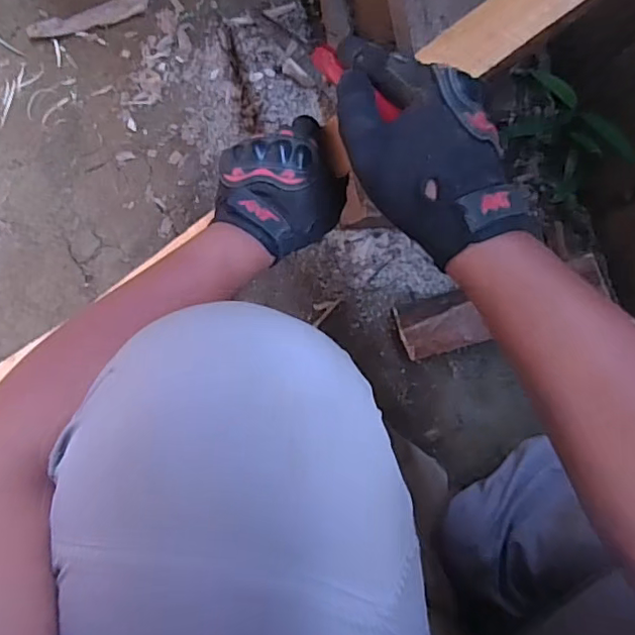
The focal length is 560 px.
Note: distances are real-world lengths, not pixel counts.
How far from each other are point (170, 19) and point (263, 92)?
170 millimetres

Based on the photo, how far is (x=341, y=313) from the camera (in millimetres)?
739

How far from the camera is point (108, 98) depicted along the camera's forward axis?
0.747 metres

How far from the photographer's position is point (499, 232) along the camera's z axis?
0.344 m

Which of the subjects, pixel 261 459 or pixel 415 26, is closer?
pixel 261 459

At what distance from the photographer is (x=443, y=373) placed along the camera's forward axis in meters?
0.743

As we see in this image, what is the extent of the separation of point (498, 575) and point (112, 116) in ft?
2.376

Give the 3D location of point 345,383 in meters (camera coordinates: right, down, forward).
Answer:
(0.011, 0.027, 0.247)

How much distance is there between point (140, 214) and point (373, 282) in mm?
323

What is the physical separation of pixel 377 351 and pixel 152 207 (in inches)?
13.91

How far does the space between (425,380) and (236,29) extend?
1.788 ft

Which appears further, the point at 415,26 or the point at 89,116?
the point at 89,116

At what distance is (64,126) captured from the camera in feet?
2.415

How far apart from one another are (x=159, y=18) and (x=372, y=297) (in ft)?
1.603

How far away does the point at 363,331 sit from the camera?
0.739m

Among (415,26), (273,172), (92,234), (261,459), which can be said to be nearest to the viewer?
(261,459)

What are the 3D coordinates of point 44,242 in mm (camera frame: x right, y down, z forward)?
(-363, -101, 713)

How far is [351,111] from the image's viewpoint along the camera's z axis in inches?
14.13

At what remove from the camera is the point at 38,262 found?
2.331 ft

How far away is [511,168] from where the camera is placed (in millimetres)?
795

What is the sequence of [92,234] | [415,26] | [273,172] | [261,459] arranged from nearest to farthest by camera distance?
[261,459] → [273,172] → [415,26] → [92,234]

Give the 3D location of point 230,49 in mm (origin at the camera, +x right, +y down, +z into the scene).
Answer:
(-124, -375, 758)
